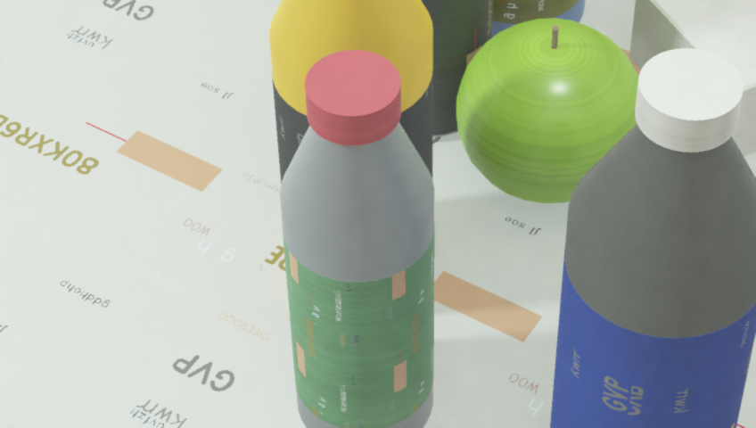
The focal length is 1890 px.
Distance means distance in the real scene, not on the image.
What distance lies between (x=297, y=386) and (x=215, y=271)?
0.082m

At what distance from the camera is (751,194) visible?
56.9 cm

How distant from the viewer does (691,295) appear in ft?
1.857

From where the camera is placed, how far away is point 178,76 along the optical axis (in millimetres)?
830

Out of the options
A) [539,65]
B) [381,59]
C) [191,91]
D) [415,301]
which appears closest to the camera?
[381,59]

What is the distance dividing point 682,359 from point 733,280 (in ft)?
0.114

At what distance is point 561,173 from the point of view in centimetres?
73.4

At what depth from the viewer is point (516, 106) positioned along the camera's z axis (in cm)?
72.8

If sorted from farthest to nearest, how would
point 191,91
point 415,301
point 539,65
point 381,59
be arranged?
point 191,91, point 539,65, point 415,301, point 381,59

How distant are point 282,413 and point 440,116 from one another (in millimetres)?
155

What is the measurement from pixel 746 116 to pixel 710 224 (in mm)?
221

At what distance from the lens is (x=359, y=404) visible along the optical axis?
669mm

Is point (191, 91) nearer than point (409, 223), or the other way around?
point (409, 223)

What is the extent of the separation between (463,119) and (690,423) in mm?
185

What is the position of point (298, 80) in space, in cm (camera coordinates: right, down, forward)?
(-2.7, -4.6, 64.9)

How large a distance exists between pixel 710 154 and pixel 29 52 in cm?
39.0

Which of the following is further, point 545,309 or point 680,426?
point 545,309

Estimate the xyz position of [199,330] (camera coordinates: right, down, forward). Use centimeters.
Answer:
(-6.9, 4.5, 73.3)

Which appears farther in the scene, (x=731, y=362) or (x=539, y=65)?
(x=539, y=65)

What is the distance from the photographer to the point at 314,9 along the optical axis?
635 millimetres

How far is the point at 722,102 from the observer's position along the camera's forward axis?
540 millimetres

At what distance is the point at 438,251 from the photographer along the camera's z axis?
758mm

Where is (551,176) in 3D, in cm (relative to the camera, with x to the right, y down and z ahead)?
(6.8, -1.4, 73.5)
